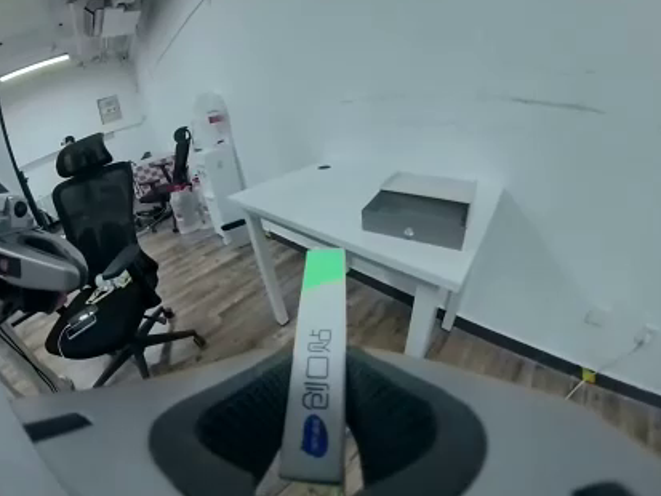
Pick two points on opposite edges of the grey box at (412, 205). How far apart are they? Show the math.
True span ≈ 24.7 cm
Endpoints: (374, 197), (468, 217)
Apparent span = √((468 − 374)² + (217 − 197)²) = 96 px
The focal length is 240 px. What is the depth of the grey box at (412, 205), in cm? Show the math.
Depth = focal length × true span / apparent span = 240 × 24.7 / 96 = 61.8 cm
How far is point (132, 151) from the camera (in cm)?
385.5
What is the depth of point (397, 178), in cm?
68.2
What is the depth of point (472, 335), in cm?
102.6
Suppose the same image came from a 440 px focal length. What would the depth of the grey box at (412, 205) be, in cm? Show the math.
Depth = focal length × true span / apparent span = 440 × 24.7 / 96 = 113.2 cm
